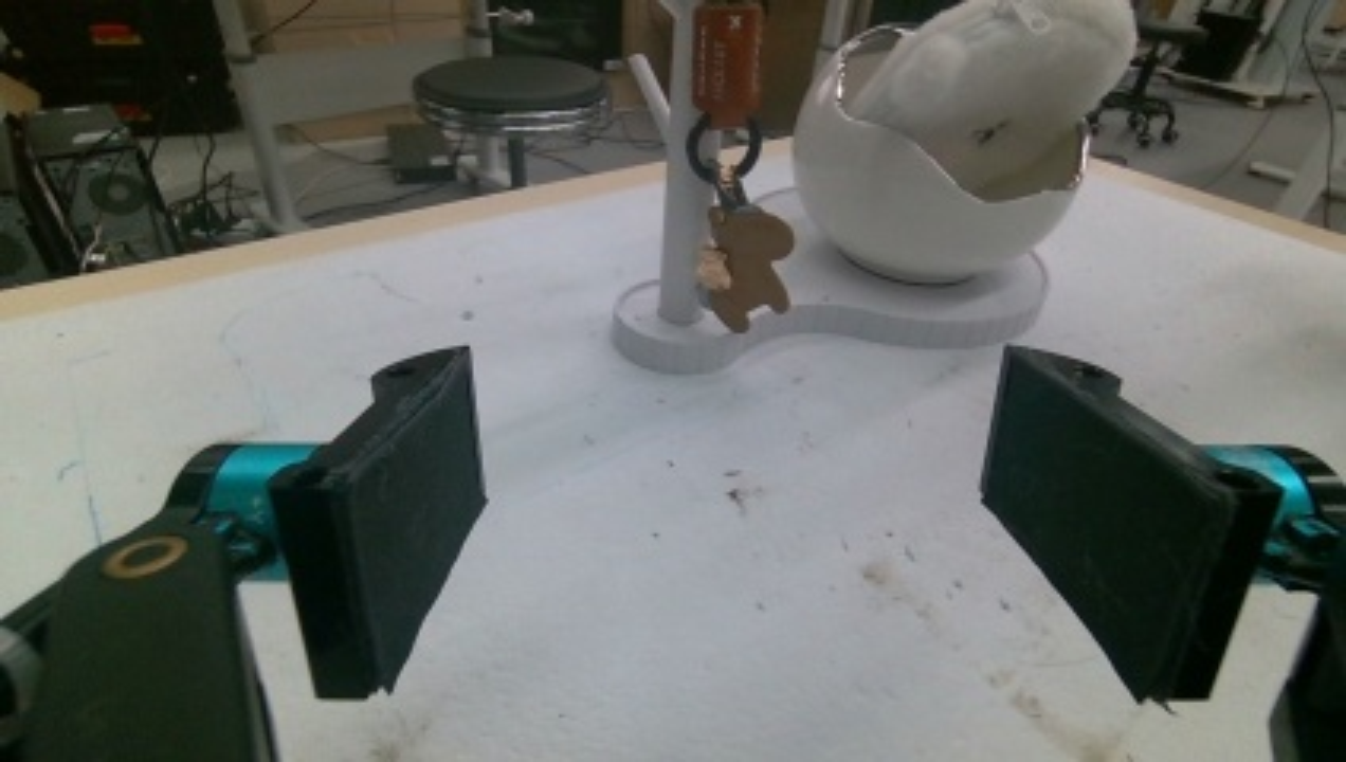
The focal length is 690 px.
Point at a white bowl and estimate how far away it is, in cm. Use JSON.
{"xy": [903, 198], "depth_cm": 30.0}
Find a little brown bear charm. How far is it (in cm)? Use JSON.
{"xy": [747, 268], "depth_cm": 27.3}
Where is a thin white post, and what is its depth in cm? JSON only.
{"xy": [690, 176], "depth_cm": 26.6}
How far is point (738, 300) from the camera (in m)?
0.28
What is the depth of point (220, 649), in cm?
5.1
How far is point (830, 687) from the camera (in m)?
0.18
